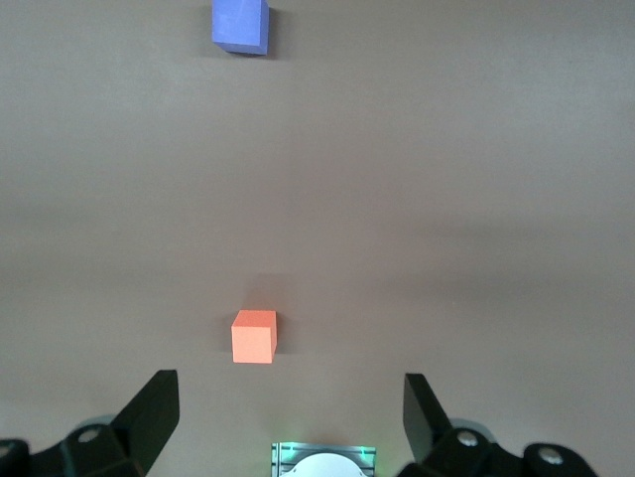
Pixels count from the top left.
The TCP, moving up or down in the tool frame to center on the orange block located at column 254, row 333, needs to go 13 cm down.
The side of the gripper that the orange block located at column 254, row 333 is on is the left.
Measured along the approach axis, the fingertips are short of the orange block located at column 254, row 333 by 41 cm.
